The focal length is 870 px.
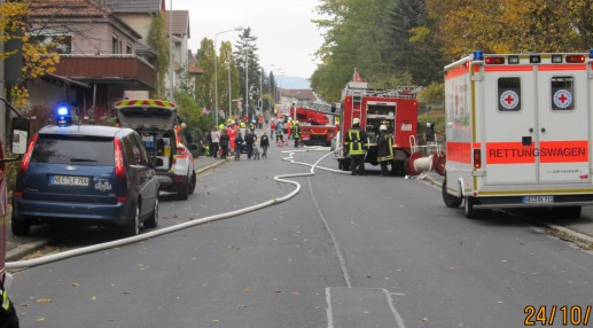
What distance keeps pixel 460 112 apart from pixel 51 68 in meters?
8.39

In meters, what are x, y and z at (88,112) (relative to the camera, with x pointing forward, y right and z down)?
(31.09, -7.36, -1.81)

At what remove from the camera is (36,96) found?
3358 cm

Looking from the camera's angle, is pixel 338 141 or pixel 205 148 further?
pixel 205 148

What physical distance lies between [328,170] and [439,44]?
24.4m

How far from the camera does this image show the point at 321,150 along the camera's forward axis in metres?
60.4

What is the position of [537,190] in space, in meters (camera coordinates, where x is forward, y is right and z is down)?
(15.19, 4.19, 0.47)

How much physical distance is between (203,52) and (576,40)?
5113 centimetres

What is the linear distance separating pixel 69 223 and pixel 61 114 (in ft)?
7.30

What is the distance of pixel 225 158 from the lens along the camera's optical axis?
46064mm

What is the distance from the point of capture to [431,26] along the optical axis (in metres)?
64.9

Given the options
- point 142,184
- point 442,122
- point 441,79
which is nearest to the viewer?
point 142,184

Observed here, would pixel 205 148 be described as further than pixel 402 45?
No

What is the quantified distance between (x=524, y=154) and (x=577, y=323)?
312 inches

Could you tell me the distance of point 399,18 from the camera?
71.1m

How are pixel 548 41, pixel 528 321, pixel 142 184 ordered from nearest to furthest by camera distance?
pixel 528 321
pixel 142 184
pixel 548 41

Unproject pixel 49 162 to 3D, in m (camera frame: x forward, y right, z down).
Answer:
(12.83, -3.61, -0.03)

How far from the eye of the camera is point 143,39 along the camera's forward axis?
6021 centimetres

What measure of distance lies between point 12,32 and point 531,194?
9.78m

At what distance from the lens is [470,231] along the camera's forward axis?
1459cm

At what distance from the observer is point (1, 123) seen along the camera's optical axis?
50.8 ft

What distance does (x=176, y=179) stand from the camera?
68.7ft

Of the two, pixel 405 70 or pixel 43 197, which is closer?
pixel 43 197
